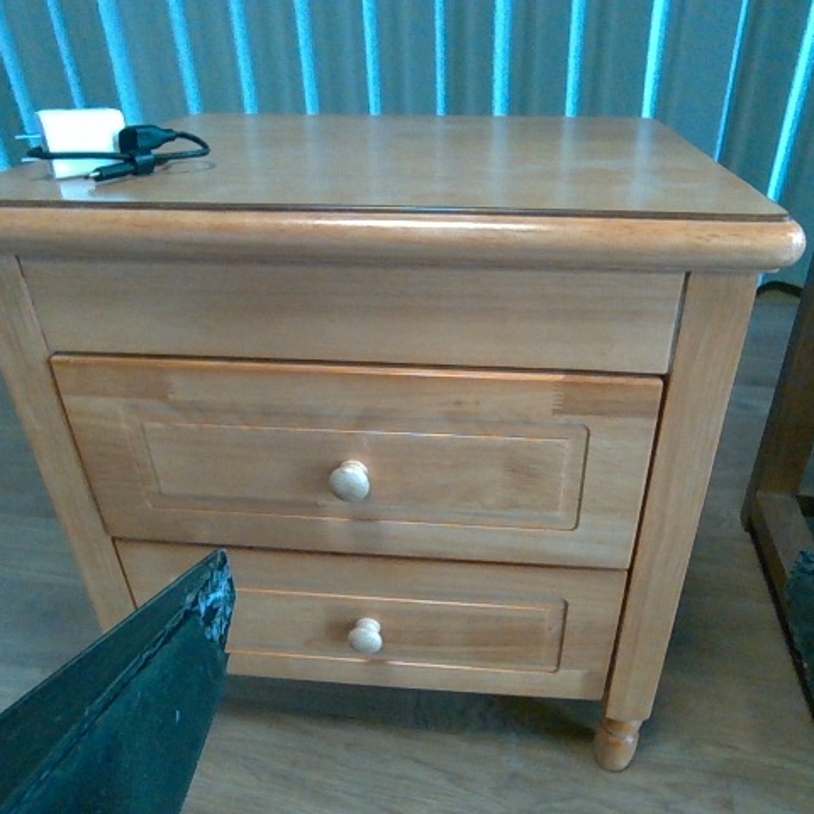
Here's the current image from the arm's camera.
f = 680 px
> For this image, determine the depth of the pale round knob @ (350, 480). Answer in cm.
approximately 42.3 cm
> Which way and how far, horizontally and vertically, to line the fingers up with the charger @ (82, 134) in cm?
left 22.5 cm / up 1.5 cm
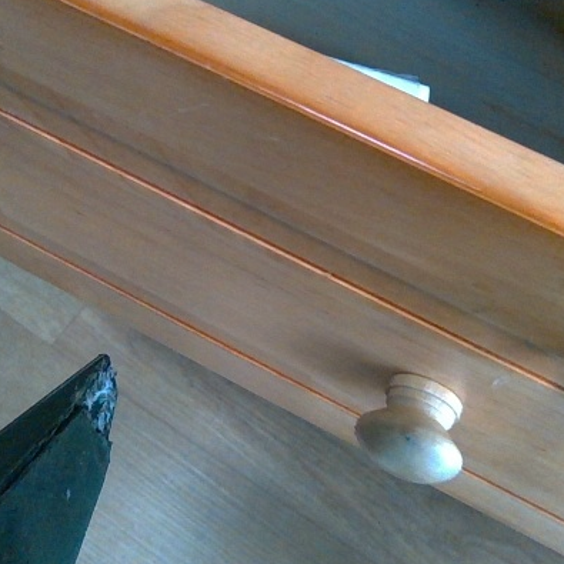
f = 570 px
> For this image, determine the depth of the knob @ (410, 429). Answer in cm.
approximately 11.6 cm
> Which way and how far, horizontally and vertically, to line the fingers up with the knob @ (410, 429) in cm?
right 1.6 cm / down 2.1 cm
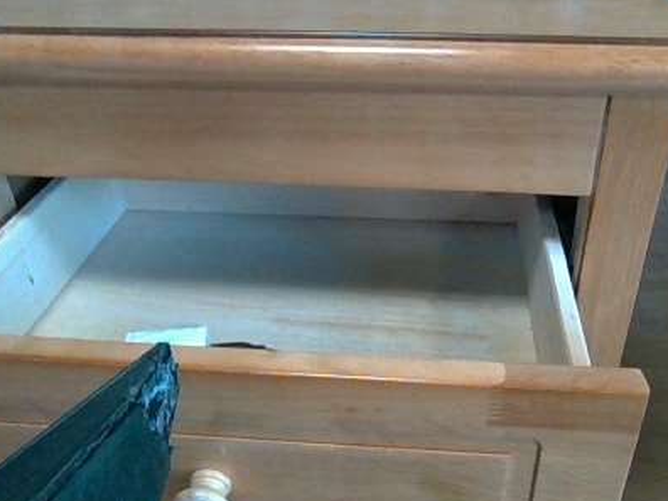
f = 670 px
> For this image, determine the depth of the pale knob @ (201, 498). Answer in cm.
approximately 28.9 cm
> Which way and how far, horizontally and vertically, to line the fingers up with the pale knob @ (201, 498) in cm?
left 8.8 cm / down 18.4 cm
